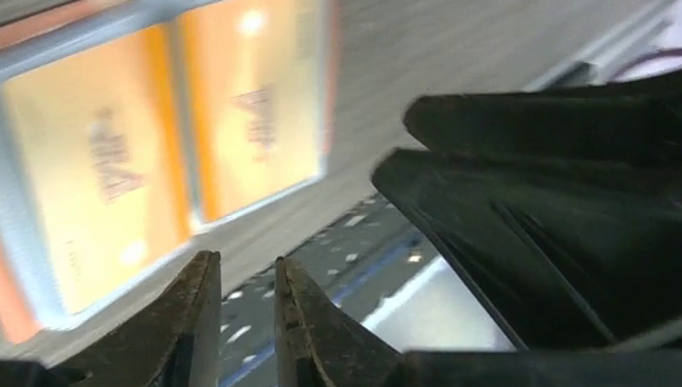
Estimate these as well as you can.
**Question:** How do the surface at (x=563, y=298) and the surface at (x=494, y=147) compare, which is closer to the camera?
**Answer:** The surface at (x=563, y=298)

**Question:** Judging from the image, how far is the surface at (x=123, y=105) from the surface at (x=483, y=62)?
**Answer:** 0.260 m

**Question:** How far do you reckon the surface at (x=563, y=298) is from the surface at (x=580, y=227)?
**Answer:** 0.024 m

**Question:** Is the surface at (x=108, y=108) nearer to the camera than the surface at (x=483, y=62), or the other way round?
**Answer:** The surface at (x=108, y=108)

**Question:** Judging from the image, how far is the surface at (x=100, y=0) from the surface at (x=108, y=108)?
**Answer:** 0.031 m

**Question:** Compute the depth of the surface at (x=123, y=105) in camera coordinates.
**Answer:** 0.168 m

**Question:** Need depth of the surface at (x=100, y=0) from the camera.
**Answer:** 0.162 m

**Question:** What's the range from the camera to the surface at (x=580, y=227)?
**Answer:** 0.168 m

